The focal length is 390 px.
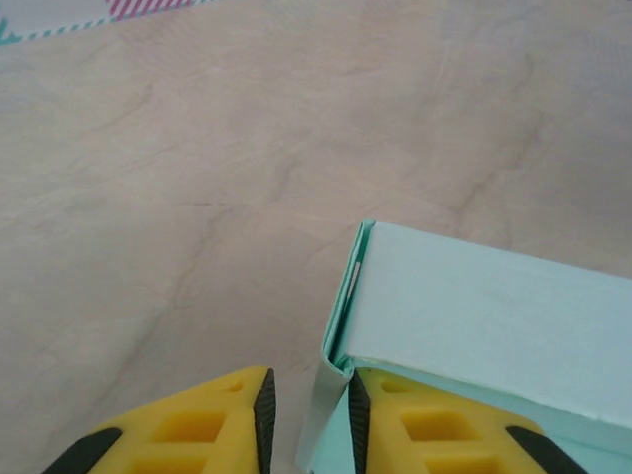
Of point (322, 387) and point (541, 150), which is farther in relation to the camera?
point (541, 150)

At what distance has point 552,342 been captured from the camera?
7.9cm

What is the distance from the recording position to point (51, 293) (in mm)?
191

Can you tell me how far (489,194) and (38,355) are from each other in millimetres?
267

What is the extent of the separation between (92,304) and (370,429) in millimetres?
171

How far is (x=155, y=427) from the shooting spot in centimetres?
6.2

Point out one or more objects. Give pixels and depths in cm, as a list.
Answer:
- box [485, 309]: 8.3 cm

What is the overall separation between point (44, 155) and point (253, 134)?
137mm

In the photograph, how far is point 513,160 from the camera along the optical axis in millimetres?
282

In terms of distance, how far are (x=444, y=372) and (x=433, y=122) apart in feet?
0.87

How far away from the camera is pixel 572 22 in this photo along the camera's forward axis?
0.44m

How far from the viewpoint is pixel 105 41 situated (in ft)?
1.13

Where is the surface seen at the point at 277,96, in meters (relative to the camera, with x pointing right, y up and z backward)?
(-0.030, 0.111, -0.309)

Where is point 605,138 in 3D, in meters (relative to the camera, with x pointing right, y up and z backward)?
(0.226, 0.077, -0.307)

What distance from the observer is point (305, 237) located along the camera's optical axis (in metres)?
0.23

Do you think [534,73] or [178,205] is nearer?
[178,205]

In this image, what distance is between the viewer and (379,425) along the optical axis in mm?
63

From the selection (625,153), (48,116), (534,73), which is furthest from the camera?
(534,73)
